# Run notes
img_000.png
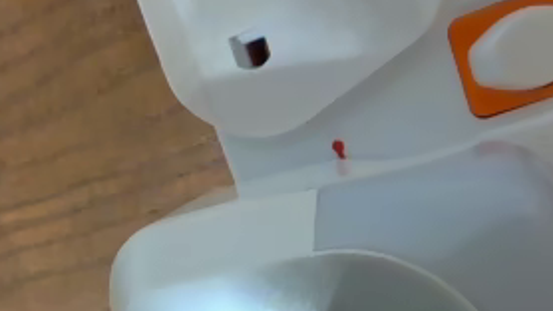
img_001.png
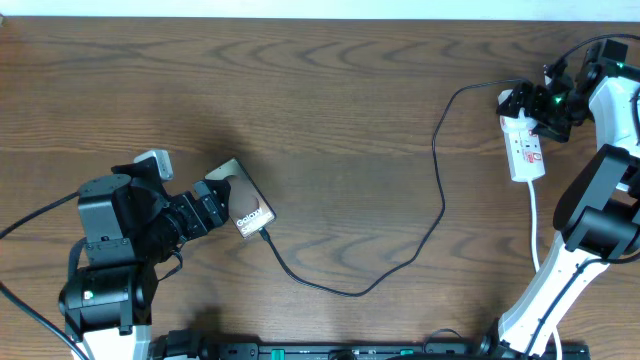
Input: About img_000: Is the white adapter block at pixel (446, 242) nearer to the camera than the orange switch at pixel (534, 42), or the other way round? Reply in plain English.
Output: The white adapter block, I think.
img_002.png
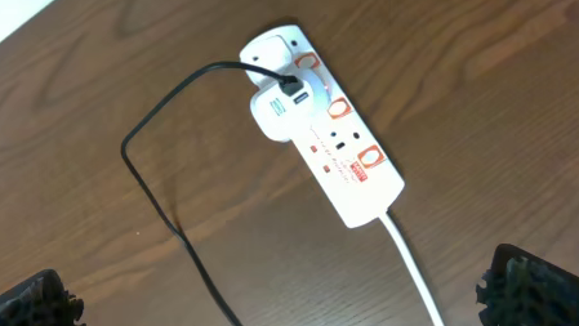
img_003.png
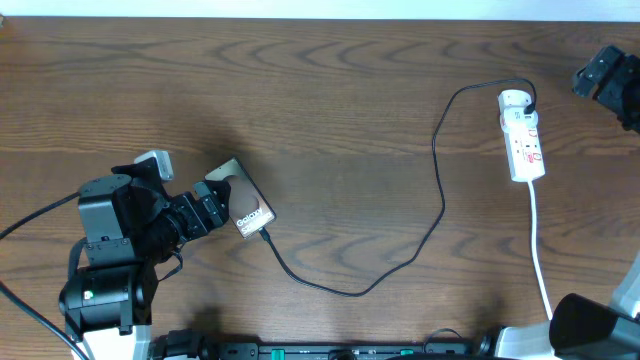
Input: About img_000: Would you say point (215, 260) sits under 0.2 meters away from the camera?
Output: Yes
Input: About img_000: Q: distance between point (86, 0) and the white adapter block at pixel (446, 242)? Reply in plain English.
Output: Approximately 0.107 meters.
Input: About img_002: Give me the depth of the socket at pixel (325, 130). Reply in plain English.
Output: Its depth is about 0.393 meters.
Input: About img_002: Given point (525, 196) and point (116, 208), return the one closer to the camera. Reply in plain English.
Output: Point (525, 196) is the nearer one.
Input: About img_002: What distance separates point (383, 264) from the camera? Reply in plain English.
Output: The camera is 0.403 meters from point (383, 264).
